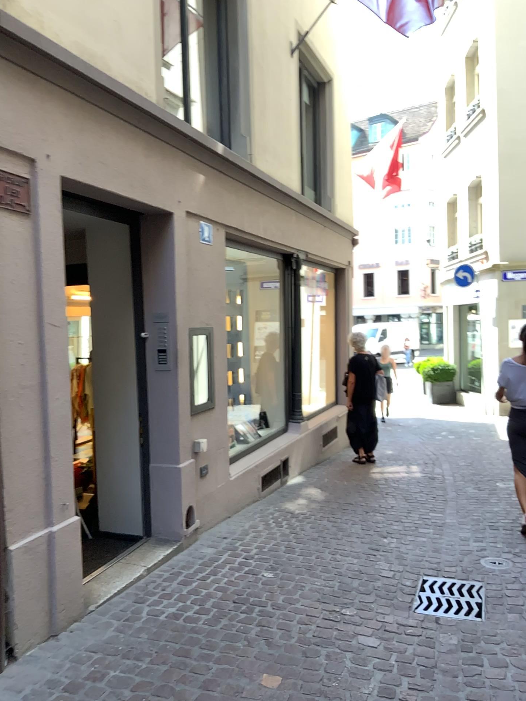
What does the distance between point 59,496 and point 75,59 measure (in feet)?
7.16

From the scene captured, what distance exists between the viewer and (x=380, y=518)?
4847 mm

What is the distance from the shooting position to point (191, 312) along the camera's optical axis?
4375 mm

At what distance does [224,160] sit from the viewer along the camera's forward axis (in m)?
4.77

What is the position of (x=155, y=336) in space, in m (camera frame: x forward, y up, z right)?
(4.17, 0.10, -0.76)

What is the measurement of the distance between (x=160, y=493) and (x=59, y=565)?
49.9 inches

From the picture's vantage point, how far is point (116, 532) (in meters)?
4.46

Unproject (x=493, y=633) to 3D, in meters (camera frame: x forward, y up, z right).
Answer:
(2.96, -1.42, 1.16)

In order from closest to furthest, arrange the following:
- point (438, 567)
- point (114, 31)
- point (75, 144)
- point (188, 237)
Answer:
1. point (75, 144)
2. point (114, 31)
3. point (438, 567)
4. point (188, 237)

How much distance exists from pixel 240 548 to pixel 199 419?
996mm

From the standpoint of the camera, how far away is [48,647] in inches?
109

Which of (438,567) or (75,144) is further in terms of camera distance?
(438,567)

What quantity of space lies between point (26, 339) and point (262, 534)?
2432 mm

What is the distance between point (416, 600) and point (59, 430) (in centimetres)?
219

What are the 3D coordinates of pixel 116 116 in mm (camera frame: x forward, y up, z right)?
(3427, 1358, -849)

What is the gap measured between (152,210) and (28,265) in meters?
1.29

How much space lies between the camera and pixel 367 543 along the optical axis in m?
4.28

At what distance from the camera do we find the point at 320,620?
3.09 m

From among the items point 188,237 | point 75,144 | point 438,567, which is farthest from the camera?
point 188,237

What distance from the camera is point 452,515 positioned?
193 inches

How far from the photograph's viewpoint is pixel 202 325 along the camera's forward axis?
4.57 metres

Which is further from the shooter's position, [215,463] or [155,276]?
[215,463]
